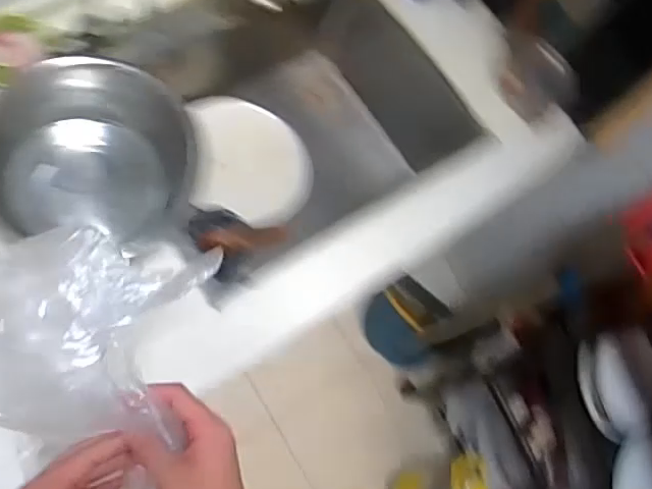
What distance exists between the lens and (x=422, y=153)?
1.169 m

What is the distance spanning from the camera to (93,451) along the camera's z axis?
16.20 inches

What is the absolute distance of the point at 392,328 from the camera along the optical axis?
166.8 centimetres

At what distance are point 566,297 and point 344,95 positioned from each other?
0.584 metres

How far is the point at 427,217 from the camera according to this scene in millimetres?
953

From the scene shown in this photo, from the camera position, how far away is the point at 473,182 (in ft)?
3.297

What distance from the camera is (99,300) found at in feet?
1.262

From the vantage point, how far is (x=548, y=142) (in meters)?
1.058

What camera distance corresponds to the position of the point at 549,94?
3.527ft

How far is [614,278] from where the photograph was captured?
103.5 cm

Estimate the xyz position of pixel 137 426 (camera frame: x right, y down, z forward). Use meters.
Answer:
(-0.141, 0.139, 0.446)

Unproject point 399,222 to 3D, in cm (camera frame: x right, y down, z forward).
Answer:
(11.0, -3.3, 93.6)

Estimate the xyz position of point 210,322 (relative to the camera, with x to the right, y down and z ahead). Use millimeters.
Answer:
(-143, 97, 765)
